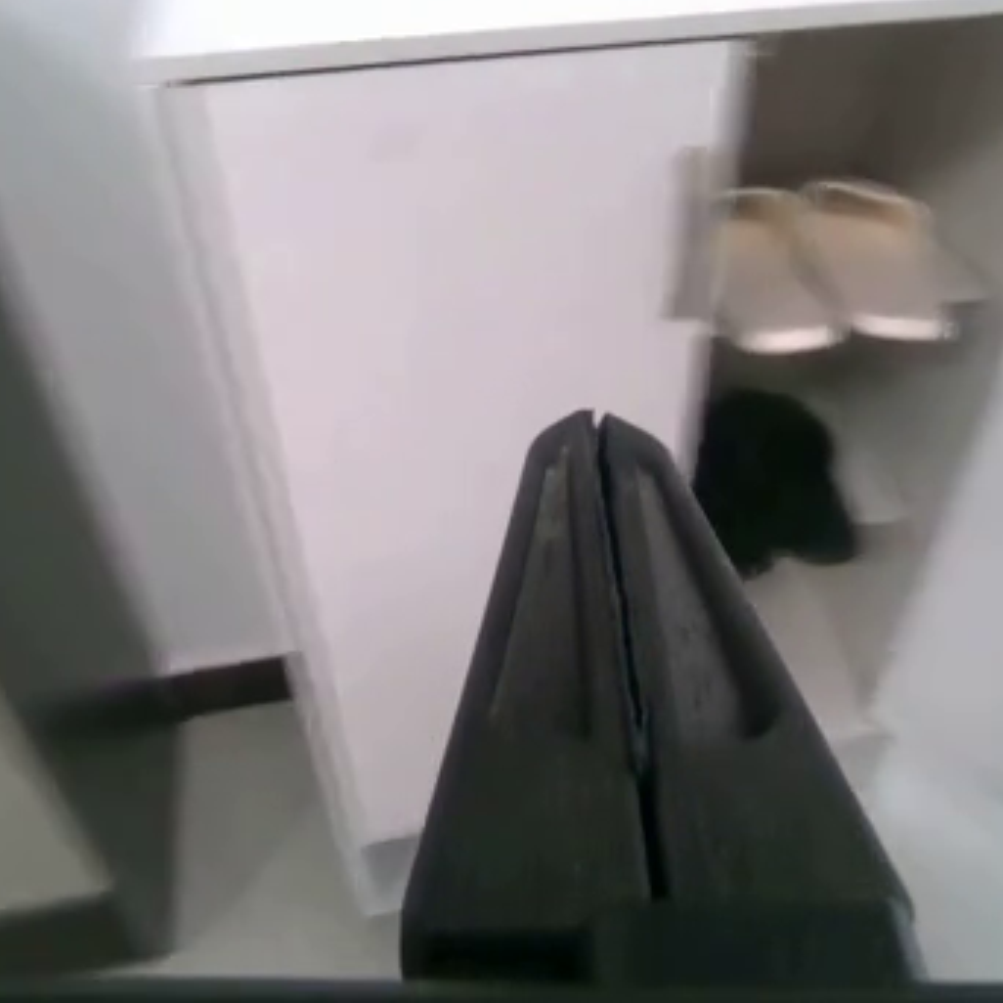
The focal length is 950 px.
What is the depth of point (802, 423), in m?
0.886
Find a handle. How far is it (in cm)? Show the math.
Pixel: (693, 259)
Endpoints: (690, 317), (701, 148)
Size in pixels = sqrt((701 - 690)^2 + (317 - 148)^2) = 169 px
Real size: about 10.3 cm
Depth = focal length * real size / size in pixels = 950 * 10.3 / 169 = 57.9 cm
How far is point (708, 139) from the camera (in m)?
0.520
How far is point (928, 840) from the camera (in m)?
1.029
